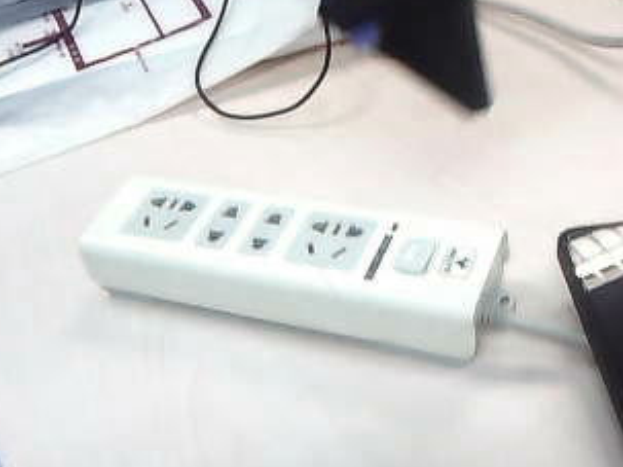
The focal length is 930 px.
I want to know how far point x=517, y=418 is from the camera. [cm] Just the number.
37.2
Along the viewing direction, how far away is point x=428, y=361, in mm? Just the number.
401
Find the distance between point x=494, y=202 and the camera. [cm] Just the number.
47.2
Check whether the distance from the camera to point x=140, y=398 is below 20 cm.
Nope
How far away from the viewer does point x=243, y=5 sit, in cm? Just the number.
61.7
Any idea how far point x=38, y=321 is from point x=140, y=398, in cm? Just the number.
8.3
